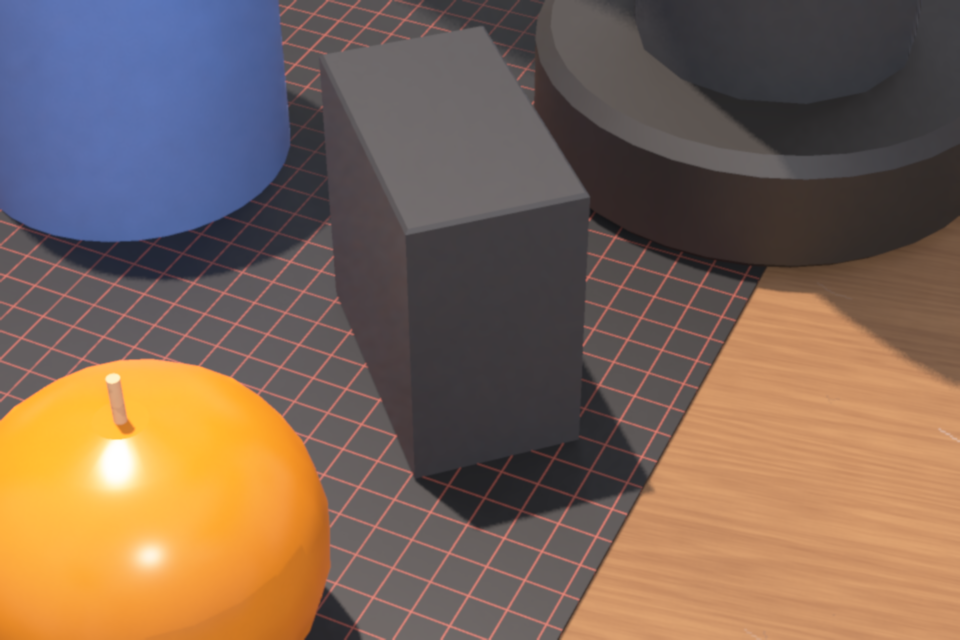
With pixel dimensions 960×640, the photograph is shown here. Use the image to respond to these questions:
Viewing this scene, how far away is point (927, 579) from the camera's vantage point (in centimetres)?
38.4

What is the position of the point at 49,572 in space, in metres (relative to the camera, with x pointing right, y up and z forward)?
(-0.075, -0.044, 0.313)

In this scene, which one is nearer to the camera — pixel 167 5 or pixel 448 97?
pixel 448 97

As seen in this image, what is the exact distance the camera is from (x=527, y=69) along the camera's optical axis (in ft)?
1.74

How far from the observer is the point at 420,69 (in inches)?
15.83

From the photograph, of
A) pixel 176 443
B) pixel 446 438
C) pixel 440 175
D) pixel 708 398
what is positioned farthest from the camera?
pixel 708 398

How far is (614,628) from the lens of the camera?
0.38 metres

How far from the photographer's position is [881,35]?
45.0 centimetres

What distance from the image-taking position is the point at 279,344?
44.0 cm

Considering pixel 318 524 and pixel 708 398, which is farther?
pixel 708 398

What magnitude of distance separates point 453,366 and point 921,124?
0.470 ft

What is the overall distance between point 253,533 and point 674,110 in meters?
0.18

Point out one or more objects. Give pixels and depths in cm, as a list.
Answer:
- box (456, 247): 36.5 cm

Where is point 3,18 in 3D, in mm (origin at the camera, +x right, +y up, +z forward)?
(-113, 72, 430)

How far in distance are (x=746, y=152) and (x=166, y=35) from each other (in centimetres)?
14.3

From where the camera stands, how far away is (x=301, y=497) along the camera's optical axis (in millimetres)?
334

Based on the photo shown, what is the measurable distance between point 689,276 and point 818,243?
0.109ft

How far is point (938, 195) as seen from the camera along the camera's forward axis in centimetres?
45.6
